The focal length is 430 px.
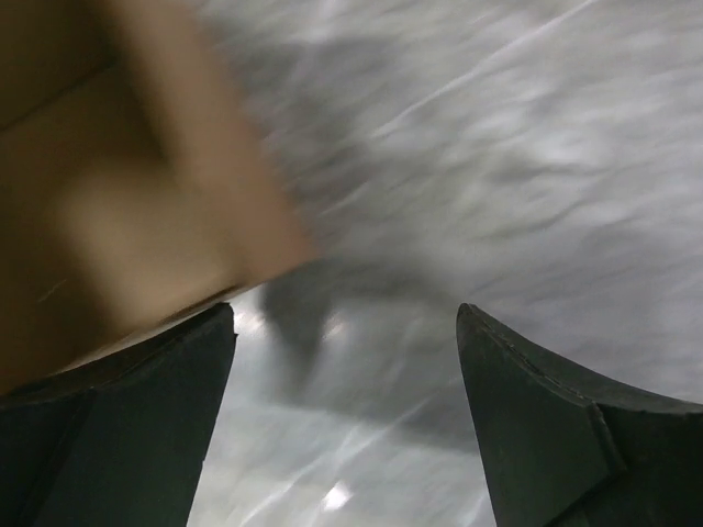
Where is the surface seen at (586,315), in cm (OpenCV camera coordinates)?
(7.7, 1.9, 14.6)

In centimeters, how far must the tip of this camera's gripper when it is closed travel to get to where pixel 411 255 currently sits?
3.2

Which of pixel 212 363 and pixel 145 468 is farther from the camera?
pixel 212 363

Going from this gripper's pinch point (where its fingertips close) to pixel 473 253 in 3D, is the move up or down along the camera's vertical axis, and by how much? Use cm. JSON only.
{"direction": "up", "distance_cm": 2.1}

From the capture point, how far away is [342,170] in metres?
0.155

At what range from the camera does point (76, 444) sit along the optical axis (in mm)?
68

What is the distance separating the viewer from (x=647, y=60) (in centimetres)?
13.6

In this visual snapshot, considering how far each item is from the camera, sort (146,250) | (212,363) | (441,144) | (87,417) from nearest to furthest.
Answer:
(87,417) → (212,363) → (441,144) → (146,250)

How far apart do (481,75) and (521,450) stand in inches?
4.56

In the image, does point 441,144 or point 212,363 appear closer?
point 212,363

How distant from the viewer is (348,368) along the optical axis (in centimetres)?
16.2

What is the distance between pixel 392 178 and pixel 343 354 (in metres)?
0.067

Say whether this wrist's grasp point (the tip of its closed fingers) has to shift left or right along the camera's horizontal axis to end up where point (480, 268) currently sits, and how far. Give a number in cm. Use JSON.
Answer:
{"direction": "right", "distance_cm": 4.7}

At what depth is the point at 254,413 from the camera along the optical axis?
0.170m

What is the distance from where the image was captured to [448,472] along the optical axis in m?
0.160

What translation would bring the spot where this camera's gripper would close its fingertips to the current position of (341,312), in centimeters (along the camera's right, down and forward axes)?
(-0.2, 0.0, 1.1)

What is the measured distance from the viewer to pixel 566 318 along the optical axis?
0.147m

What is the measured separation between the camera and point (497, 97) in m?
0.144

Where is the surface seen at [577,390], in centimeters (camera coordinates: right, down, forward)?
(3.9, 2.3, 7.6)

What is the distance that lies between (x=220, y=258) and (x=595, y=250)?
13.5 cm

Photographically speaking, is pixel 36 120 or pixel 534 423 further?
pixel 36 120

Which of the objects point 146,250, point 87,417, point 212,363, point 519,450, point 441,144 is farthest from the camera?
point 146,250

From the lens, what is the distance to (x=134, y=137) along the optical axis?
16.7 cm

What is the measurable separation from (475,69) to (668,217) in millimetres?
80

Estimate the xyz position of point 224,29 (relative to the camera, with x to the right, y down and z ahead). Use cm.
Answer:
(-4.9, -8.5, 15.7)

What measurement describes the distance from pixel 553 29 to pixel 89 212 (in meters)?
0.185
